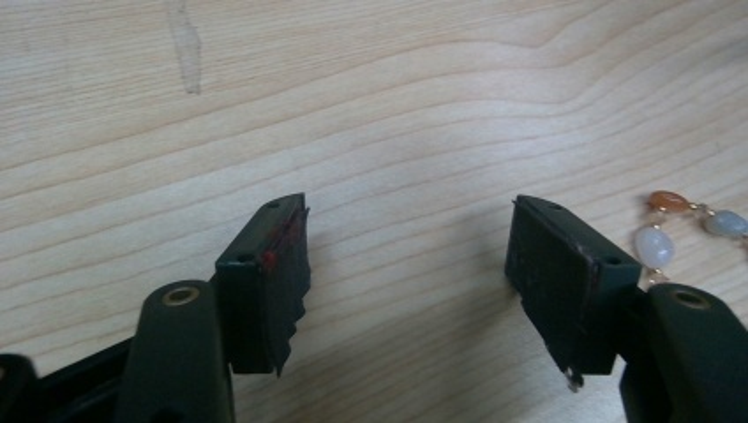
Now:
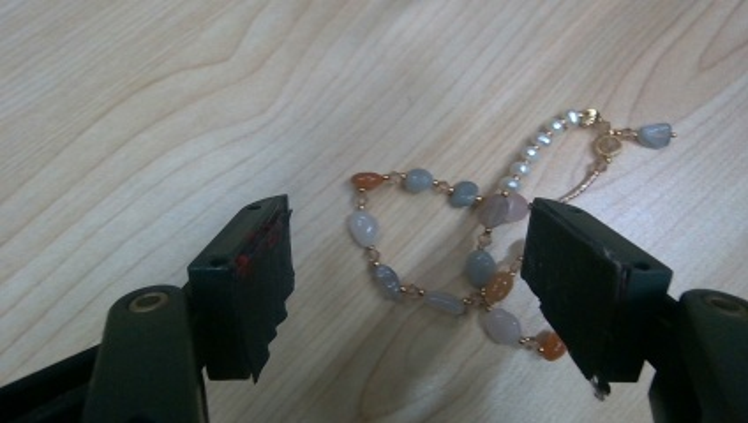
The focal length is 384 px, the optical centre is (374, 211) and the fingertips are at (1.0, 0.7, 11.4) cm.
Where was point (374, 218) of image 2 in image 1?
[671, 242]
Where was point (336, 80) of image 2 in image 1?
[641, 101]
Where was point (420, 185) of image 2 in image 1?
[727, 230]
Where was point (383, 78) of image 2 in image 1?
[691, 116]
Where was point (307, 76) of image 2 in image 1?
[612, 88]
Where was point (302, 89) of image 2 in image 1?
[605, 97]
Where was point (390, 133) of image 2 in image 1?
[691, 169]
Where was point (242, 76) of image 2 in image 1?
[547, 66]
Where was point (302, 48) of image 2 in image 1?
[612, 63]
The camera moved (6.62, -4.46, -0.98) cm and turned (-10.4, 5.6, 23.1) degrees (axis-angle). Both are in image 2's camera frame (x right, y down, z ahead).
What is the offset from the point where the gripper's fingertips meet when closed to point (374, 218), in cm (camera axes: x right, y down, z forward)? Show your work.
In image 1: (671, 242)
Lens distortion: small
Without the rotation = (671, 242) rotated by (10.4, -5.6, -23.1) degrees = (599, 67)
Parallax in x = 599 − 374 = 225 px
Pixels from centre = 599 − 374 = 225 px
Depth = (focal length × move right − pixels from centre × move ahead) / parallax = (384 × 6.62 − 225 × (-0.98)) / 225 = (2542.08 − (-220.5)) / 225 = 2762.58 / 225 = 12.3 cm
Right of the camera = (x − centre x) × depth / focal length = (374 − 374) × 12.3 / 384 = 0.0 cm
Down from the camera = (y − centre y) × depth / focal length = (218 − 211) × 12.3 / 384 = 0.2 cm
Offset = (right, down, depth) − fingertips = (0.0, 0.2, 12.3) − (1.0, 0.7, 11.4) = (-1.0, -0.5, 0.9) cm
If I closed now, would that point be between the fingertips? maybe
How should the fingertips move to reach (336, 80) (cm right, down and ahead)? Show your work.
In image 1: (641, 101)
Lens distortion: small
Without the rotation = (641, 101) rotated by (10.4, -5.6, -23.1) degrees = (532, -65)
Parallax in x = 532 − 336 = 196 px
Pixels from centre = 532 − 374 = 158 px
Depth = (focal length × move right − pixels from centre × move ahead) / parallax = (384 × 6.62 − 158 × (-0.98)) / 196 = (2542.08 − (-154.84)) / 196 = 2696.92 / 196 = 13.8 cm
Right of the camera = (x − centre x) × depth / focal length = (336 − 374) × 13.8 / 384 = -1.4 cm
Down from the camera = (y − centre y) × depth / focal length = (80 − 211) × 13.8 / 384 = -4.7 cm
Offset = (right, down, depth) − fingertips = (-1.4, -4.7, 13.8) − (1.0, 0.7, 11.4) = (-2.4, -5.4, 2.4) cm
If I closed now, would that point be between the fingertips? no
